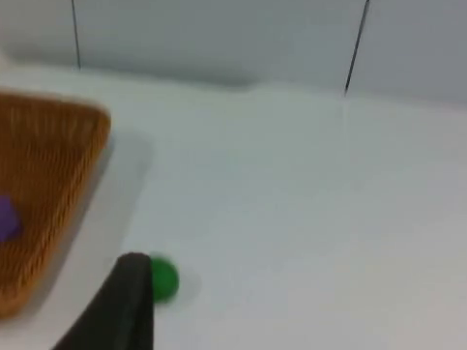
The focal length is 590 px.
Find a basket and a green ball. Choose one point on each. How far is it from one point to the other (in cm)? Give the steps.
Basket: at (73, 176), depth ≈ 59.1 cm
Green ball: at (162, 278), depth ≈ 52.3 cm
Difference in the image plane ≈ 12.5 cm
Depth difference = 59.1 - 52.3 = 6.8 cm
Straight-line distance = √(difference in the image plane² + depth difference²) = √(12.5² + 6.8²) = 14.2 cm
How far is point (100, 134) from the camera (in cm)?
65.0
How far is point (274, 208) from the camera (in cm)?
64.9
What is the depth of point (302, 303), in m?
0.545
